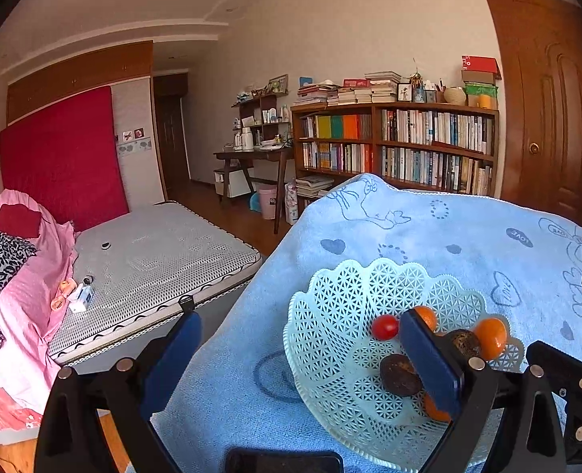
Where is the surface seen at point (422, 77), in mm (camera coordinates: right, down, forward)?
(827, -1028, 1173)

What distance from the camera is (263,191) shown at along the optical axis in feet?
8.419

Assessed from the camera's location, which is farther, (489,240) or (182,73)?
(182,73)

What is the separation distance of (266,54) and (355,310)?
2951mm

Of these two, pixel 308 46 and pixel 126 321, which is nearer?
pixel 126 321

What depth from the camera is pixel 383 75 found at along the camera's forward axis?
48.58 inches

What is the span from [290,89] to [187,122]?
3402mm

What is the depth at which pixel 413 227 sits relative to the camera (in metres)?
0.434

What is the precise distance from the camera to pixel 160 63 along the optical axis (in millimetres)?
3219

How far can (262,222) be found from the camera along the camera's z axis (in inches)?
99.58

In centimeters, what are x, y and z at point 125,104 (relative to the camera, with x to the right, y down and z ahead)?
(-225.4, -181.0, 243.4)

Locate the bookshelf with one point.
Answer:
(397, 141)

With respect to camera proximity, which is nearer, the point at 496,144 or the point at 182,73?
the point at 496,144

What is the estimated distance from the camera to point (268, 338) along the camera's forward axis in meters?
0.189

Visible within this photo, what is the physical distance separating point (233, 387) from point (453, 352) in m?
0.147

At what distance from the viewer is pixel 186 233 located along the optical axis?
1.400 meters

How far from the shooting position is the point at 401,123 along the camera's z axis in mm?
1354

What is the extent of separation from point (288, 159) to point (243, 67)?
1658mm
